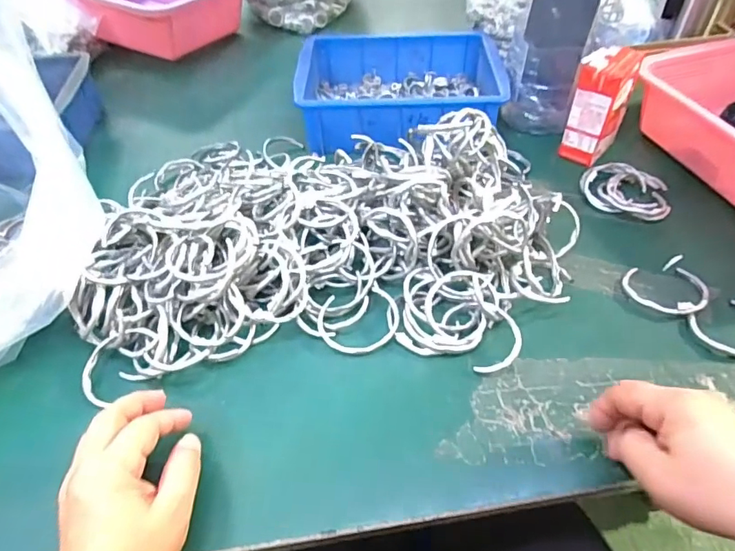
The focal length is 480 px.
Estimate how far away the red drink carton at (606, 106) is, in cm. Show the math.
Edge pixels: (617, 47), (578, 163)
Real size ≈ 13.6 cm
Size in the image = √((617 - 578)² + (163 - 47)²) = 122 px
Distance = focal length × real size / size in the image = 480 × 13.6 / 122 = 53.5 cm
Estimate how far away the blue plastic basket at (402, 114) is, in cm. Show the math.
Edge pixels: (293, 95), (511, 91)
Real size ≈ 27.9 cm
Size in the image = √((511 - 293)² + (95 - 91)²) = 218 px
Distance = focal length × real size / size in the image = 480 × 27.9 / 218 = 61.4 cm
